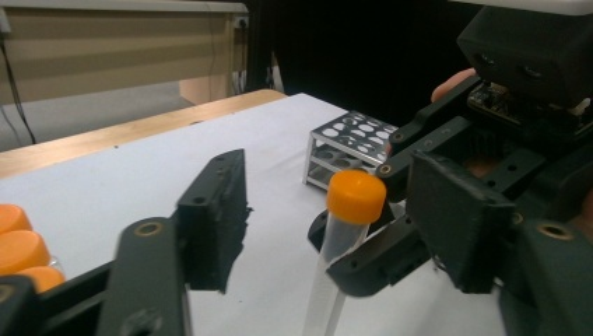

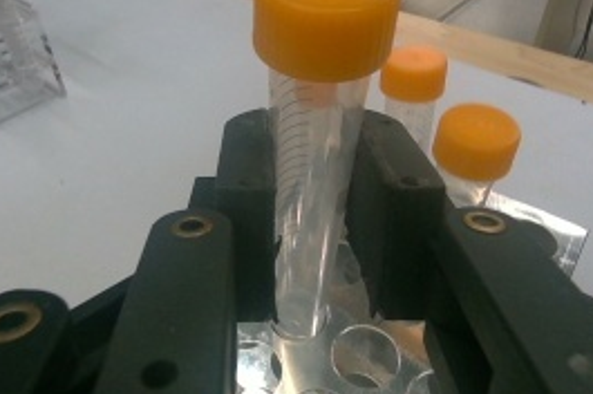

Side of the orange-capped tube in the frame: right.
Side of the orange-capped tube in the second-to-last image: left.
